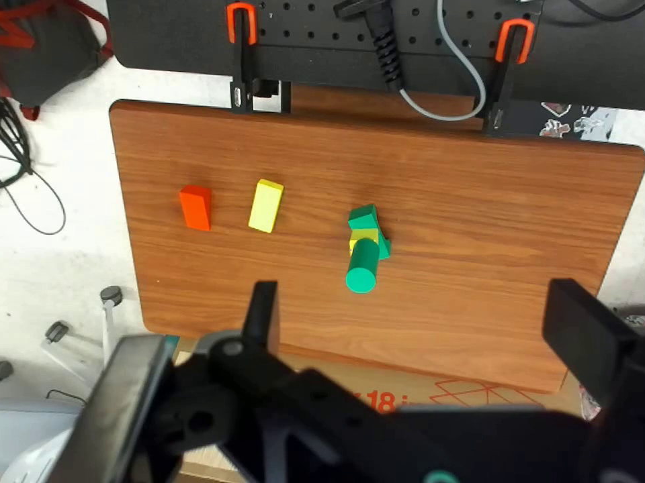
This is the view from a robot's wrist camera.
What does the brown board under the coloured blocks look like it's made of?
Wood or wood laminate
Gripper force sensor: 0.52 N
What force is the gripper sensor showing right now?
The gripper force sensor is showing 0.52 N.
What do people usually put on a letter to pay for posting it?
A postage stamp
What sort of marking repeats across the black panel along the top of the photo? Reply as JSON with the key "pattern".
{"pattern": "rows of small round holes"}
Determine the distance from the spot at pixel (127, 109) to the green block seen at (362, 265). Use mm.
337
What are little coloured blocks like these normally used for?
Building and stacking in play
